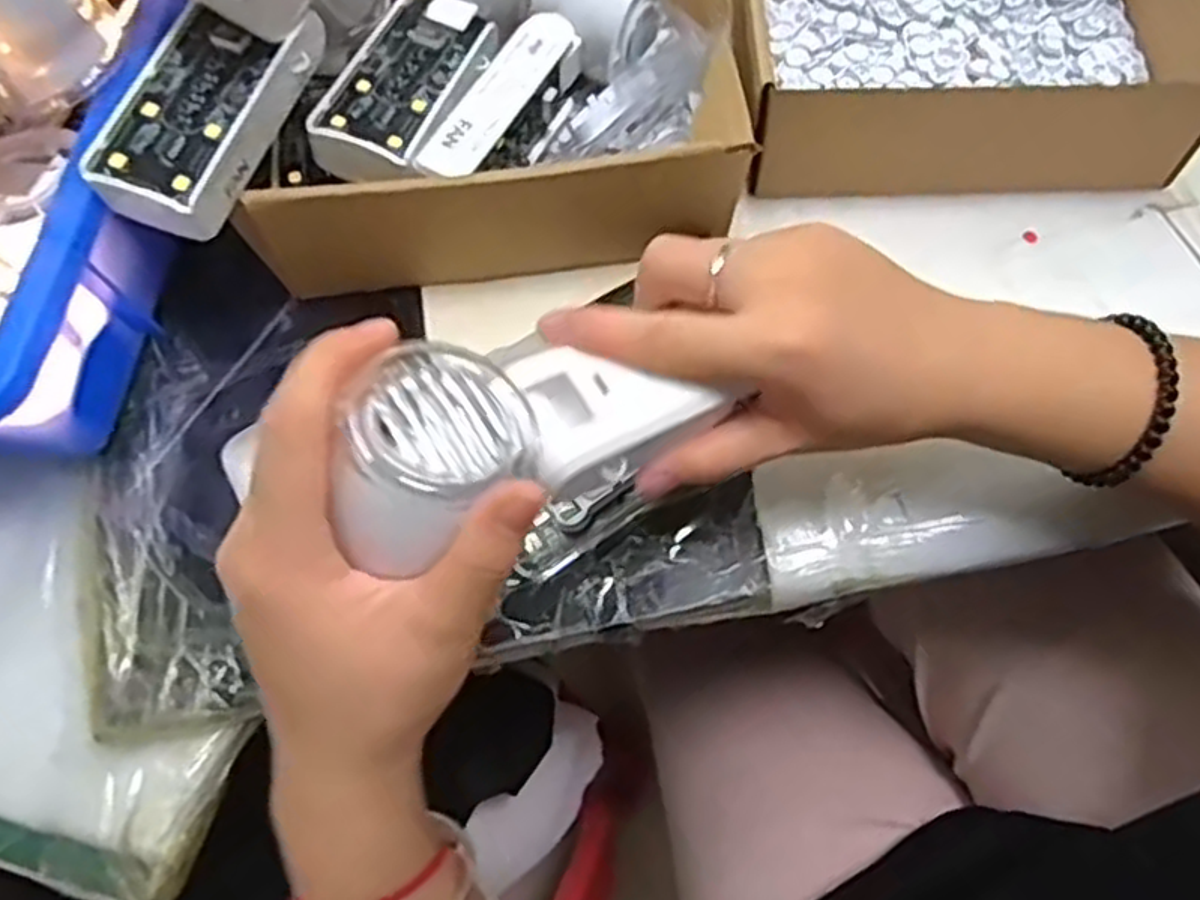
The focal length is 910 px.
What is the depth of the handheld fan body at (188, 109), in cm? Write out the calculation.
Edges: (312, 11), (176, 236)
True size ~ 10.1 cm
Size in the image = sqrt((312 - 176)**2 + (236 - 11)**2) = 263 px
Depth = focal length * true size / size in the image = 910 * 10.1 / 263 = 34.9 cm
